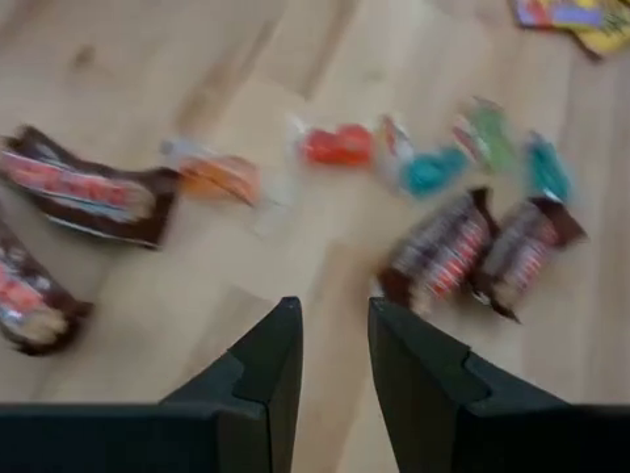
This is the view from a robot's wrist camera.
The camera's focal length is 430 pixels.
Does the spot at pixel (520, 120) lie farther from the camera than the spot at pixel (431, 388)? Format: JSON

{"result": true}

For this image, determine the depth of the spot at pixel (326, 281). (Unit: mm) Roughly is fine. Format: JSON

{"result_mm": 237}

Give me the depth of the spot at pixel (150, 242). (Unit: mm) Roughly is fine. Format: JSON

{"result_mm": 209}

